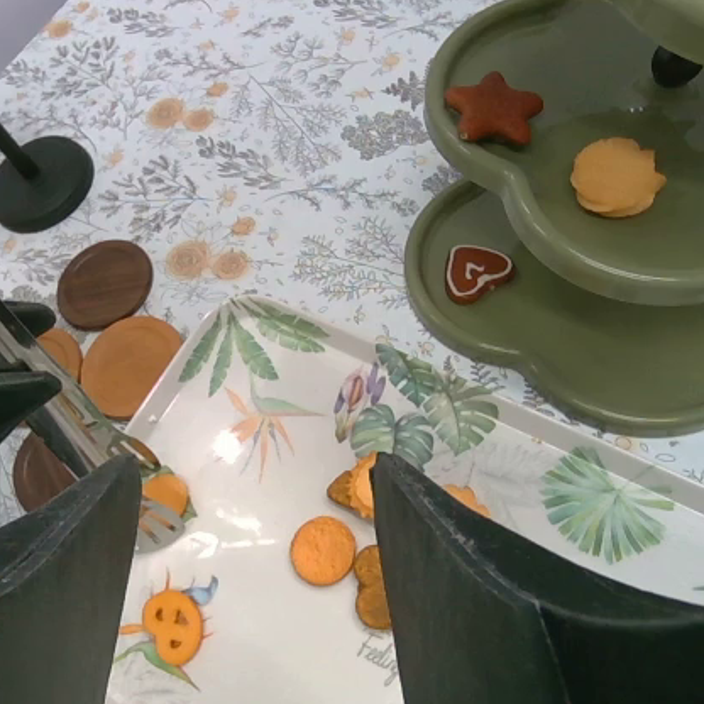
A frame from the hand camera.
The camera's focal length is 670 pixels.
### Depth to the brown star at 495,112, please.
34.6 cm

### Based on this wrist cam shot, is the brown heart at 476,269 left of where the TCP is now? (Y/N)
N

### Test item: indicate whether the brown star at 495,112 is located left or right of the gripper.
right

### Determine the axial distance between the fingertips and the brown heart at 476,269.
28.7 cm

